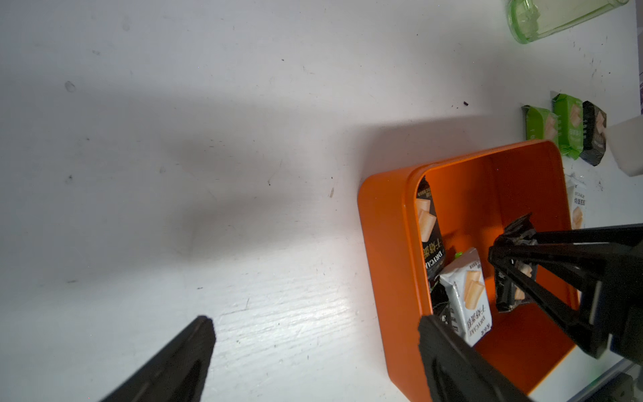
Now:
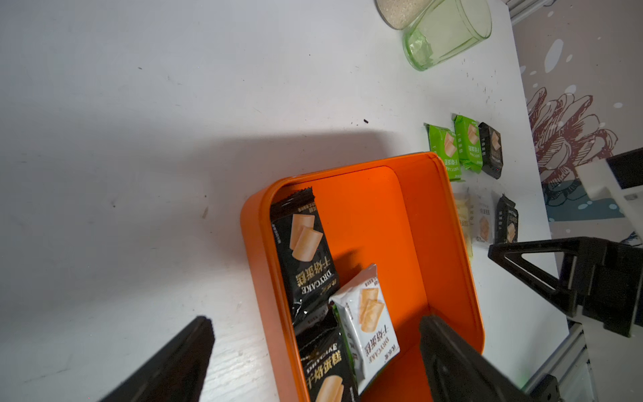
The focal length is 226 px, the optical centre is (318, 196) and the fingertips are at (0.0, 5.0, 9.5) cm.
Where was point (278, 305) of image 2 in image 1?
[418, 278]
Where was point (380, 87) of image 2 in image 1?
[482, 65]
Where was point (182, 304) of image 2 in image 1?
[316, 268]
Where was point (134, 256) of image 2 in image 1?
[284, 227]
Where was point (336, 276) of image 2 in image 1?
[443, 256]
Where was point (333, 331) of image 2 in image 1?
[445, 305]
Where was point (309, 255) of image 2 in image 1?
[426, 236]
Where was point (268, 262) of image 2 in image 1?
[410, 240]
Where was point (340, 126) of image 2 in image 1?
[442, 110]
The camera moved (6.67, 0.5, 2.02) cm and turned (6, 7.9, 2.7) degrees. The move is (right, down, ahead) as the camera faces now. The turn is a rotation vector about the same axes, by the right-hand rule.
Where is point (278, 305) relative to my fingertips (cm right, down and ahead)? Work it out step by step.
Same point in image 1: (418, 278)
Lens distortion: small
With the camera's turn undone = (418, 278) rotated by (-6, -7.9, -2.7) degrees = (390, 297)
Shift in x = 390 - 278 = 112 px
Pixels from centre = 390 - 318 = 72 px
Depth = (focal length × move right - pixels from centre × move ahead) / shift = (226 × 6.67 - 72 × 2.02) / 112 = (1507.42 - 145.44) / 112 = 1361.98 / 112 = 12.2 cm
Right of the camera ≈ -2.1 cm
Down from the camera ≈ 5.5 cm
Offset = (right, down, depth) - fingertips = (-2.1, 5.5, 12.2) - (0.0, 5.0, 9.5) = (-2.1, 0.5, 2.7) cm
Between the fingers? no
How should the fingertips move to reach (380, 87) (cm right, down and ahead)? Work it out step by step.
Same point in image 1: (482, 65)
Lens distortion: small
With the camera's turn undone = (482, 65) rotated by (-6, -7.9, -2.7) degrees = (427, 98)
Shift in x = 427 - 380 = 47 px
Pixels from centre = 427 - 318 = 109 px
Depth = (focal length × move right - pixels from centre × move ahead) / shift = (226 × 6.67 - 109 × 2.02) / 47 = (1507.42 - 220.18) / 47 = 1287.24 / 47 = 27.4 cm
Right of the camera ≈ 7.6 cm
Down from the camera ≈ -12.5 cm
Offset = (right, down, depth) - fingertips = (7.6, -12.5, 27.4) - (0.0, 5.0, 9.5) = (7.6, -17.5, 17.9) cm
Between the fingers? no
